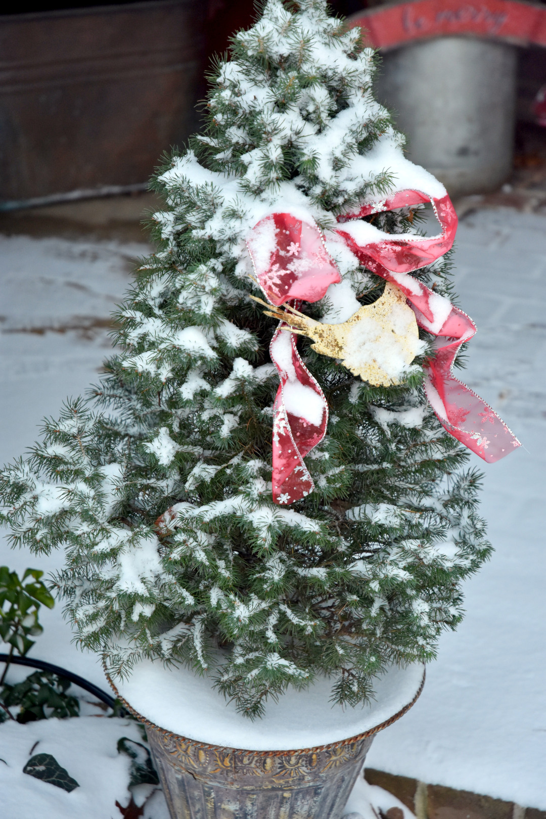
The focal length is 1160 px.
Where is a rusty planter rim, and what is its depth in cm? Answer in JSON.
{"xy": [279, 752], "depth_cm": 119.7}
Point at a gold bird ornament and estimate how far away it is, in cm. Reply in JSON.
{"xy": [363, 336], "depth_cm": 114.4}
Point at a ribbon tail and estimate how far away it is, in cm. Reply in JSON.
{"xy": [440, 372], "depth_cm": 120.9}
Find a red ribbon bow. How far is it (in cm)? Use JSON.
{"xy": [310, 281], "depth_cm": 110.8}
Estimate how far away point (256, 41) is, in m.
1.127
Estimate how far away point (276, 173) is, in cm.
112.4
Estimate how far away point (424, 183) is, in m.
1.142
